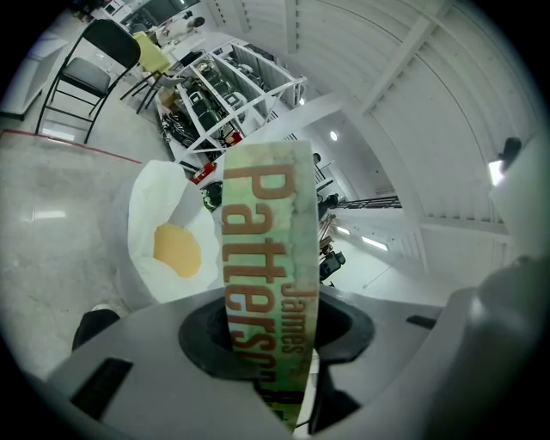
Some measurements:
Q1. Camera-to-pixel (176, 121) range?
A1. It's 1.40 m away.

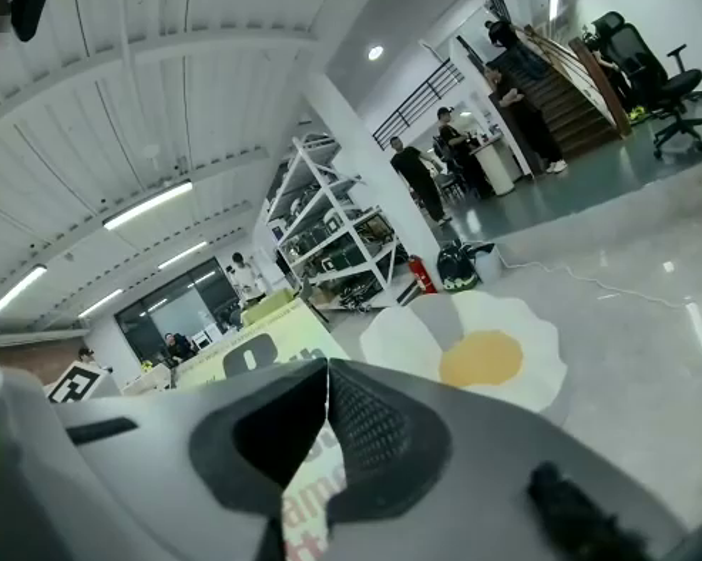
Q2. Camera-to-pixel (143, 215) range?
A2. It's 2.45 m away.

